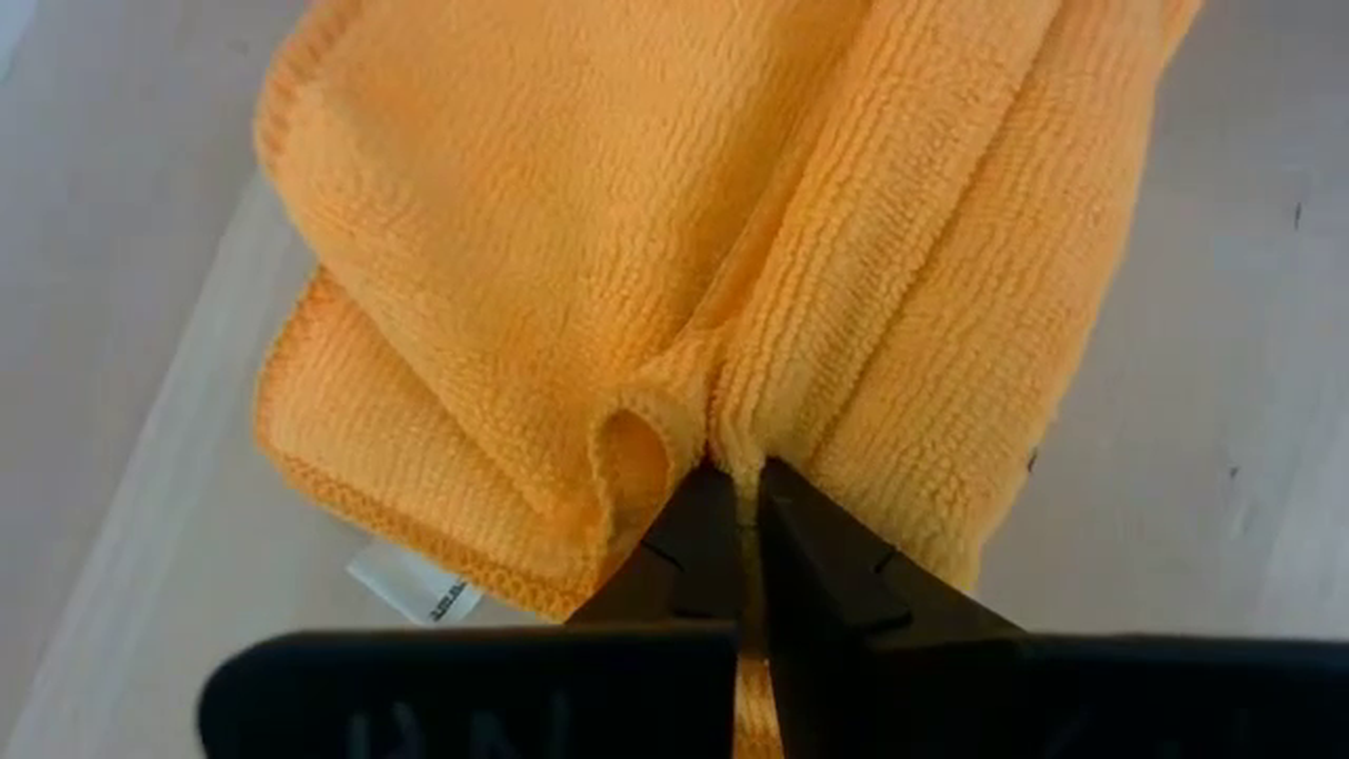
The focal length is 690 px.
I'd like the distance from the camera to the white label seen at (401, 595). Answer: 10.9 cm
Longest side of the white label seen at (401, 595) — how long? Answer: 2.0 cm
